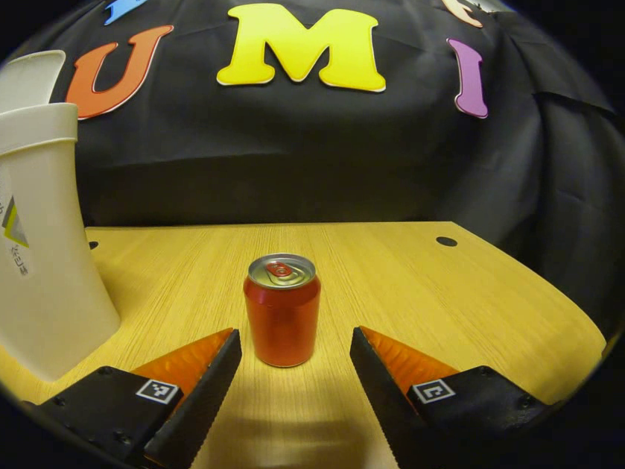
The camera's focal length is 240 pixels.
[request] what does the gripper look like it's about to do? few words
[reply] Pick up the red can
[request] How far is the pop can @ 281,310 away from the surface at 275,85, in centimetres? Just the number.
[reply] 44.0
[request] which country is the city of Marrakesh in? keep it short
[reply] Morocco
[request] Tell me how far it is between the surface at 401,376 and the surface at 138,183. In centimetres, please. Just the number.
[reply] 55.9
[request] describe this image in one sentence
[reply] A gripper with orange fingers faces a small red can on a light wood table, with a white plastic container on the left and colorful letters on a black cloth behind.
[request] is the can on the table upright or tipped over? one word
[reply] Upright
